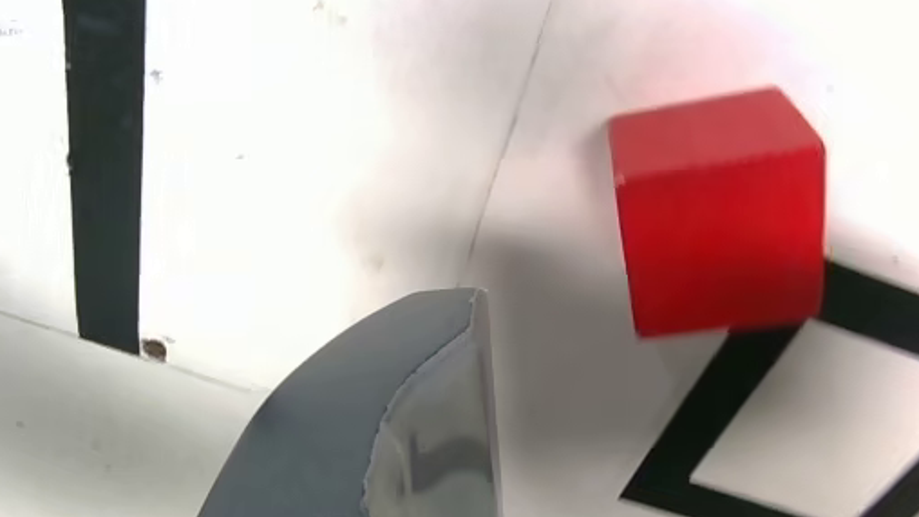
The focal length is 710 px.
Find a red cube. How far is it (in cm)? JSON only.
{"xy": [719, 176], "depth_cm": 13.8}
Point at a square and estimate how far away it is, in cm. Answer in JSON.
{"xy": [831, 425], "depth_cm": 22.1}
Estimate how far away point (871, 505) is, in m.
0.240
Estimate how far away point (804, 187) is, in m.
0.137
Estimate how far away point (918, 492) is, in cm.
23.4
